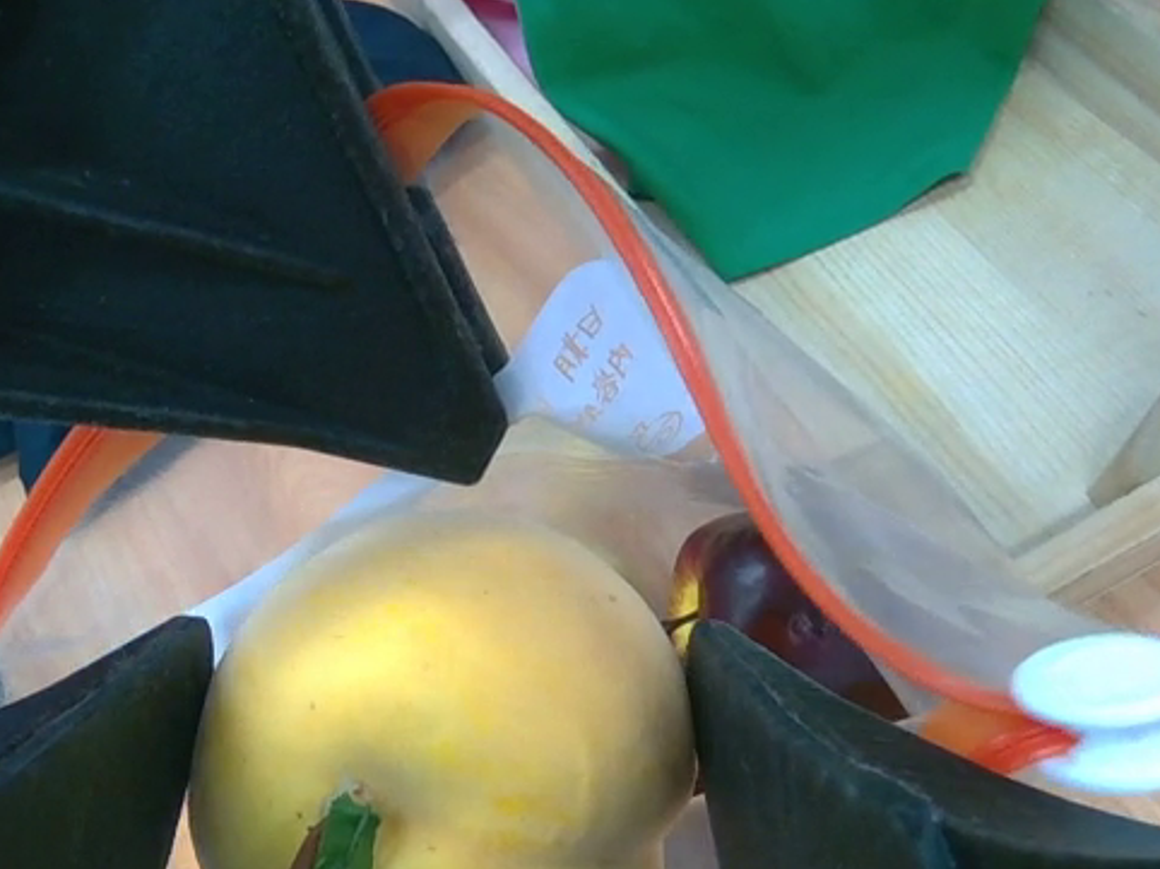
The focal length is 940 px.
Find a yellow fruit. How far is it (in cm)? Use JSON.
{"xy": [463, 670], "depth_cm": 11.8}
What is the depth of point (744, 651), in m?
0.129
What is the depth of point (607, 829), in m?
0.120
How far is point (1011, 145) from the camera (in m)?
0.416
